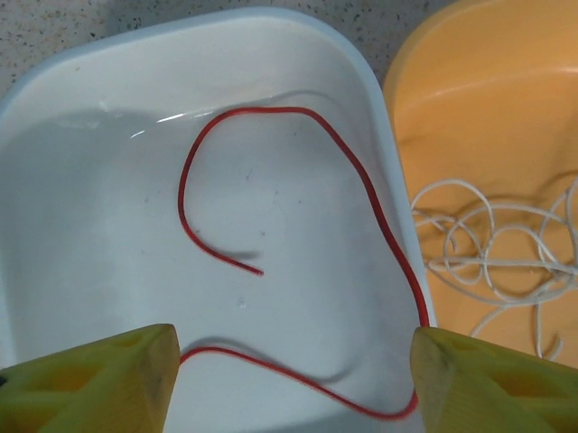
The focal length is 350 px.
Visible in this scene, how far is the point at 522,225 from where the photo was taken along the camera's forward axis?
0.623 ft

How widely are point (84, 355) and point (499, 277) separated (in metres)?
0.195

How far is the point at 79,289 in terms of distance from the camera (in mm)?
170

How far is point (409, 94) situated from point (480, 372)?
147 mm

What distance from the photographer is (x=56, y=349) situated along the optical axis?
5.97 inches

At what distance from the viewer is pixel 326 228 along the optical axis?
19.2cm

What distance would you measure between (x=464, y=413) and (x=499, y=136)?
0.564 feet

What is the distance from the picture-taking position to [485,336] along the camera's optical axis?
18.7 centimetres

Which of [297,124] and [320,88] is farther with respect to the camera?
[297,124]

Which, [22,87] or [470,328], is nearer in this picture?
[22,87]

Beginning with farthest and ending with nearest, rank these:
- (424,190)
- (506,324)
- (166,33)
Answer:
(506,324) → (424,190) → (166,33)

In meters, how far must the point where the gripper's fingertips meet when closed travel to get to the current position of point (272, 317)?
0.102

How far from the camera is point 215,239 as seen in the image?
0.644 feet

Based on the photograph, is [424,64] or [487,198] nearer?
[424,64]

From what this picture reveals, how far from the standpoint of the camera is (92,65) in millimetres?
145

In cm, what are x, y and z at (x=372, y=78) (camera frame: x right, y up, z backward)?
(3.2, 5.2, -13.2)

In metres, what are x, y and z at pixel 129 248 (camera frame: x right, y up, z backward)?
(-0.090, -0.018, -0.197)

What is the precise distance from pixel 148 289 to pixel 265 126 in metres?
0.112

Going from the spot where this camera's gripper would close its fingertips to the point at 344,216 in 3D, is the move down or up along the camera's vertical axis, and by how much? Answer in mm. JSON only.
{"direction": "up", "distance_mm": 34}

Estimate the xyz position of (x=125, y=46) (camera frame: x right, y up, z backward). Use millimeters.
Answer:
(-66, 68, -140)

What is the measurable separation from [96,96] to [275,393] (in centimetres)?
17.5

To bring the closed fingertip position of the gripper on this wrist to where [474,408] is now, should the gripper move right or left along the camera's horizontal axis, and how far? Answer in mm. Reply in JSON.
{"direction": "right", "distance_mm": 32}

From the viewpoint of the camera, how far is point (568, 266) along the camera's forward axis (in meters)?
0.185

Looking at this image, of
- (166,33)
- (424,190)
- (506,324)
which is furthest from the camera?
(506,324)

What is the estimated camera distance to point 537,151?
0.191m

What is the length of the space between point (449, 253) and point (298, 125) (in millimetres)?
108

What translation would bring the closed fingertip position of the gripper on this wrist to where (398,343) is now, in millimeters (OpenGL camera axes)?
(54, -29, -82)
